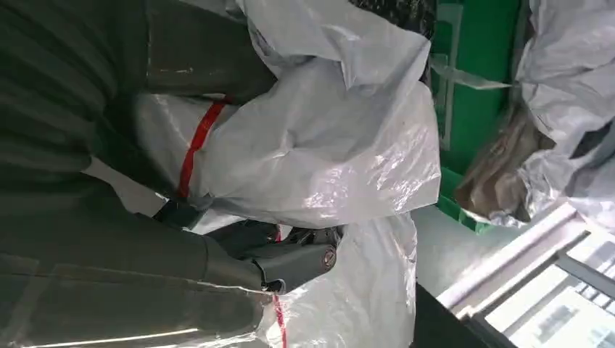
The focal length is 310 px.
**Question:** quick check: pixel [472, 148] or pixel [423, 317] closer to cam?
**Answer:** Pixel [423, 317]

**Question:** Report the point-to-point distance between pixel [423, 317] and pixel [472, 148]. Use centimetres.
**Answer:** 22.2 cm

